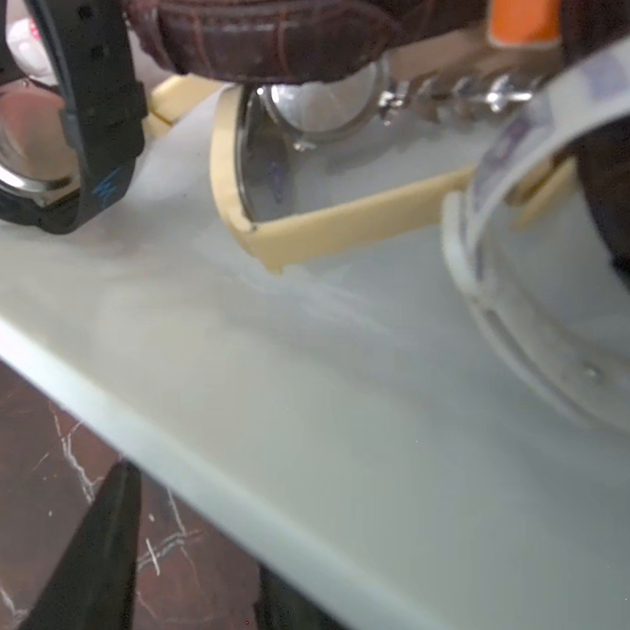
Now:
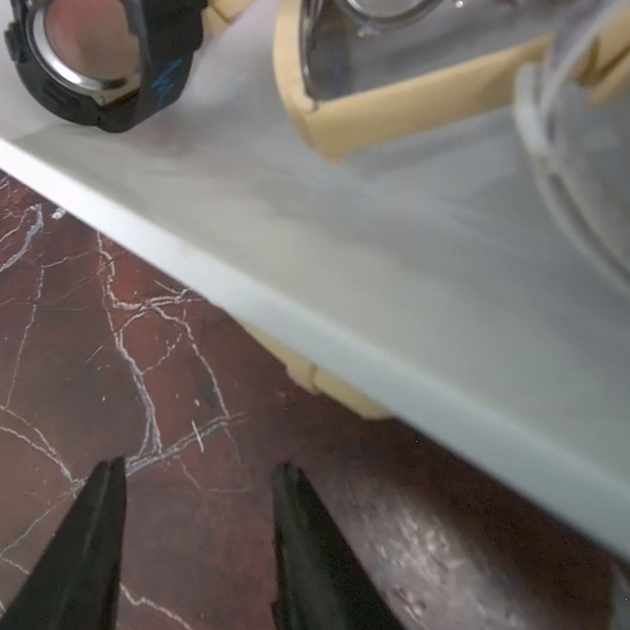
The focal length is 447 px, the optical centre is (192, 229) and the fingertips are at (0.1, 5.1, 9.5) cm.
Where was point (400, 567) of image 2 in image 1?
out of view
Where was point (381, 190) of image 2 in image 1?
[328, 296]
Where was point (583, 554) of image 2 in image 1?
out of view
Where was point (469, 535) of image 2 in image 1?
out of view
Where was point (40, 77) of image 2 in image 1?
out of view
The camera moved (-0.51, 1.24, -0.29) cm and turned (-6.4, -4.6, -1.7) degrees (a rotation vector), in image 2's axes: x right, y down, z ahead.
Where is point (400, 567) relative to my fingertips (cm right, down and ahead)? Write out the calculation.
Same point in image 1: out of view, so can't triangulate
Estimated depth ≈ 11.0 cm
Right of the camera ≈ 5.2 cm
Down from the camera ≈ 7.8 cm
Offset = (right, down, depth) − fingertips = (5.2, 7.8, 11.0) − (0.1, 5.1, 9.5) = (5.1, 2.7, 1.5) cm
If I closed now, would that point be between the fingertips? no
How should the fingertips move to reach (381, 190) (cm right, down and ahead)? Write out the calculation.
Same point in image 1: (328, 296)
Lens distortion: small, but non-square pixels can throw off triangulation
Estimated depth ≈ 11.1 cm
Right of the camera = (x − centre x) × depth / focal length = (381 − 192) × 11.1 / 447 = 4.7 cm
Down from the camera = (y − centre y) × depth / focal length = (190 − 229) × 11.1 / 447 = -1.0 cm
Offset = (right, down, depth) − fingertips = (4.7, -1.0, 11.1) − (0.1, 5.1, 9.5) = (4.6, -6.1, 1.6) cm
If I closed now, would that point be between the fingertips? no
